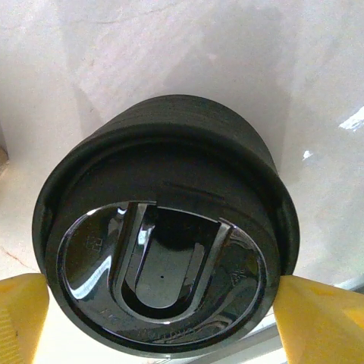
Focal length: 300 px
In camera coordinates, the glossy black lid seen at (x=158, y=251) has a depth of 8.2 centimeters.
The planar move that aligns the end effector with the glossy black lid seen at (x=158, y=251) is 0.1 centimeters left and 1.8 centimeters up.
